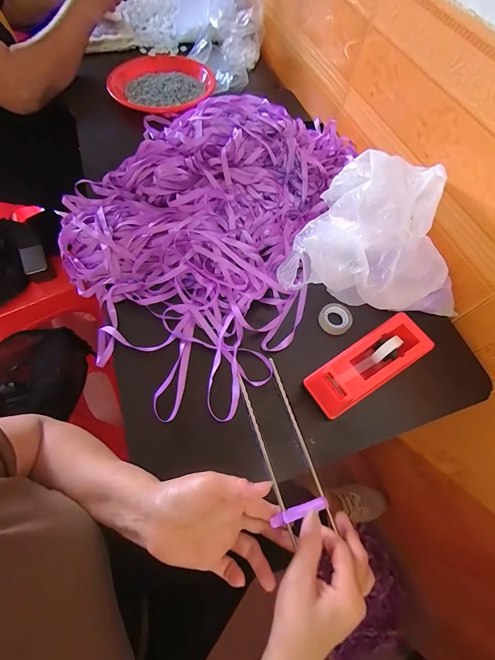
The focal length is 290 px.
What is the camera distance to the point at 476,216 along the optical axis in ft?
1.317

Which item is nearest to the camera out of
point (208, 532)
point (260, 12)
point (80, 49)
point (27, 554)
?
point (27, 554)

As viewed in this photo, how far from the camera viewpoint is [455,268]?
454 mm

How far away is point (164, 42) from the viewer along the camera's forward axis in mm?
797

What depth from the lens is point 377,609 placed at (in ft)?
2.615

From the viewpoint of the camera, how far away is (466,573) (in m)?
0.624

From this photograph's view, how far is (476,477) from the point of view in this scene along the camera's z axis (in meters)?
0.536

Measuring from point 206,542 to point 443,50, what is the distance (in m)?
0.656

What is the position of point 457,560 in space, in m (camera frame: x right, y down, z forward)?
(0.460, 0.504, 0.644)

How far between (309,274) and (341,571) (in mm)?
321

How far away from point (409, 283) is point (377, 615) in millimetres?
941

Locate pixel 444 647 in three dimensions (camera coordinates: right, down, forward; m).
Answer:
(0.530, 0.855, 0.794)

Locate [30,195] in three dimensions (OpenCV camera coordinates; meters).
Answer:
(-0.793, -0.492, 1.078)

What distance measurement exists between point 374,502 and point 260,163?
87.3 cm

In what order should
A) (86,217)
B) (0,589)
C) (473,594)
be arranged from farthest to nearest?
(473,594), (86,217), (0,589)

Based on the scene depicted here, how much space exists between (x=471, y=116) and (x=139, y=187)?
479 millimetres

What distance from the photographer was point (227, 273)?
0.439 meters

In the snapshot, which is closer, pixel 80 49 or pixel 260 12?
pixel 260 12

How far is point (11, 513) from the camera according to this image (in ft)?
0.790

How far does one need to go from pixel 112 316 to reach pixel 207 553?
12.33 inches

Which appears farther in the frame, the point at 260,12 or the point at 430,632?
the point at 430,632

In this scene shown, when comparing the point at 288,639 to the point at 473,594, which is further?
the point at 473,594

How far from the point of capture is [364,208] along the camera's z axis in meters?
0.307
